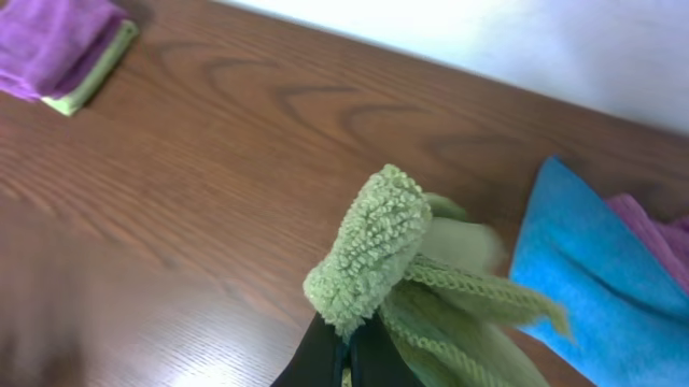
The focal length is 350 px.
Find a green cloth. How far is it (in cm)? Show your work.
Position in the image: (72, 101)
Endpoints: (55, 109), (137, 30)
Size in the image = √((137 - 55)² + (109 - 30)²) = 114 px
Real size ≈ 15.3 cm
Distance from the camera = focal length · real size / size in the image = 350 · 15.3 / 114 = 47.0 cm
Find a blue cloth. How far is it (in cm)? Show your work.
Position in the image: (585, 262)
Endpoints: (543, 342), (644, 247)
Size in the image = √((644 - 543)² + (342 - 247)²) = 139 px
Real size ≈ 12.2 cm
Distance from the camera = focal length · real size / size in the image = 350 · 12.2 / 139 = 30.7 cm
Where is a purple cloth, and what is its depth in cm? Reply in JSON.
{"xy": [56, 31], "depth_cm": 41.6}
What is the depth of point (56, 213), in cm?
43.5
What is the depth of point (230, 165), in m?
0.427
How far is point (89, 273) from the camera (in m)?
0.412
